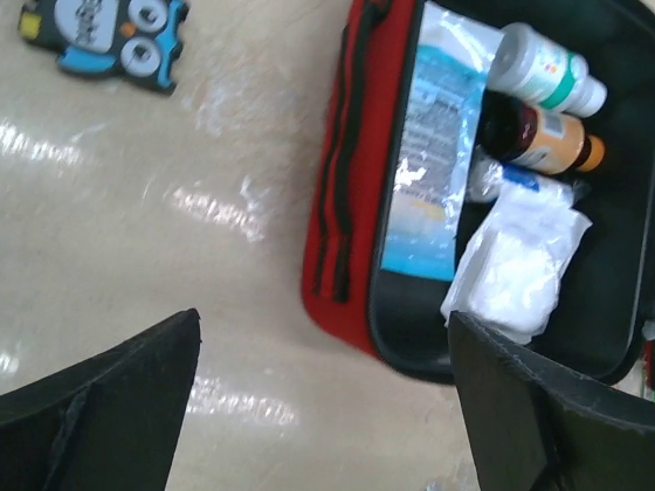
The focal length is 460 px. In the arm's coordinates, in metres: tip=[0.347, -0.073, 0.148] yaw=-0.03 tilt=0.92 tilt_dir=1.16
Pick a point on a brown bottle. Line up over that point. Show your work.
Brown bottle: at (521, 135)
Going straight down, the gripper lands at: (230, 282)
Error right in the image ≈ 0.185 m
Error up in the image ≈ 0.097 m
Image right, in the arm's axes = (cos(yaw), sin(yaw)) = (cos(-0.03), sin(-0.03)) = (1.000, -0.030)
Image up, in the arm's axes = (-sin(yaw), cos(yaw)) = (0.030, 1.000)
Move = error right × image right + error up × image up = 0.185 × (1.000, -0.030) + 0.097 × (0.030, 1.000) = (0.188, 0.091) m
Target = tip + move = (0.347, -0.073) + (0.188, 0.091) = (0.535, 0.018) m
Distance to move = √(0.188² + 0.091²) = 0.209 m
Lined up to begin with (within 0.02 m)? 0.209 ≥ 0.02, so no
